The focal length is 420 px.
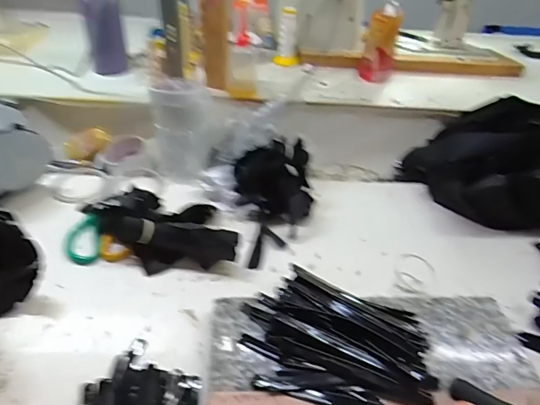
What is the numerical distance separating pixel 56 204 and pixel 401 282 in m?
0.561

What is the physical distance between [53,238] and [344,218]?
0.457m

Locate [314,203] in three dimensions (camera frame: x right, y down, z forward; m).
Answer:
(0.079, 0.002, 0.738)

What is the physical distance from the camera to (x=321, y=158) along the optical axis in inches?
33.96

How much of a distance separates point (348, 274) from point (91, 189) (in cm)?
45.5

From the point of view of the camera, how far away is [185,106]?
2.338 feet

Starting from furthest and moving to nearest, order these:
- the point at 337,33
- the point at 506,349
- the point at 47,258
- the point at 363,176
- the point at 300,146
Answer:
the point at 337,33 > the point at 363,176 > the point at 300,146 > the point at 47,258 > the point at 506,349

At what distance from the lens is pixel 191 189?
2.375 feet

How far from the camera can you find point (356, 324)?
1.614 feet

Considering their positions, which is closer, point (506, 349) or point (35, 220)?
point (506, 349)

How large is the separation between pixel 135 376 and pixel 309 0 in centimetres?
85.5

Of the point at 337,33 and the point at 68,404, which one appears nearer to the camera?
the point at 68,404

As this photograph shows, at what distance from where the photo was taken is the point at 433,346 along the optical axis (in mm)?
501

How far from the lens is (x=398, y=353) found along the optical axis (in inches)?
18.38

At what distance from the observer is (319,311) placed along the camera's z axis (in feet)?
1.684

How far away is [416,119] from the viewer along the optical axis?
0.839 metres

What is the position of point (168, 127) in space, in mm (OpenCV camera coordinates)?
(-179, -132, 730)

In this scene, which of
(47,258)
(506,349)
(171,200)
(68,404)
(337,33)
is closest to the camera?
(68,404)

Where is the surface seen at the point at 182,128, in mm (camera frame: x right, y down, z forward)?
(-154, -129, 728)

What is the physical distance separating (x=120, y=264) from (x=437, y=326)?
44.1 cm

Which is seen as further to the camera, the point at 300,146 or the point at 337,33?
the point at 337,33

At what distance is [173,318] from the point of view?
21.28 inches

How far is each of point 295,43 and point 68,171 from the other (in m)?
0.593
